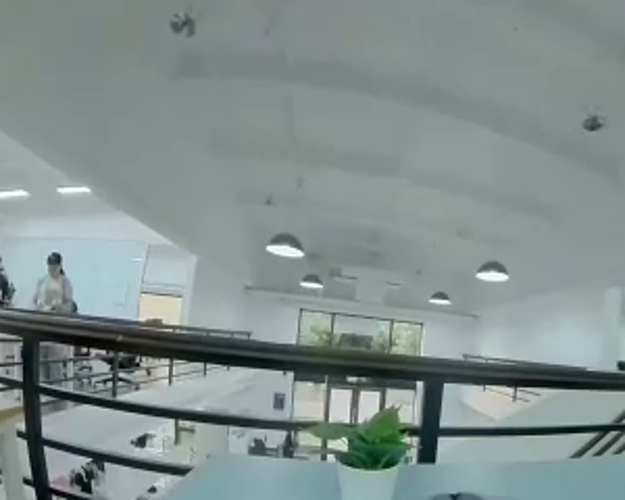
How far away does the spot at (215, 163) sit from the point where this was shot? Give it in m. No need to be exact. About 5.49 meters.
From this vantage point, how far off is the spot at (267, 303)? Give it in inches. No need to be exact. About 301 inches.
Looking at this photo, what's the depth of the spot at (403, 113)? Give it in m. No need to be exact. About 3.71 meters.
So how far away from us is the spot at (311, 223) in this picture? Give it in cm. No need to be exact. About 669 centimeters.
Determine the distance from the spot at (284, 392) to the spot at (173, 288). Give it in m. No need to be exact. About 3.65 meters.
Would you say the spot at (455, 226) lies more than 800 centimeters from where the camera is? No.
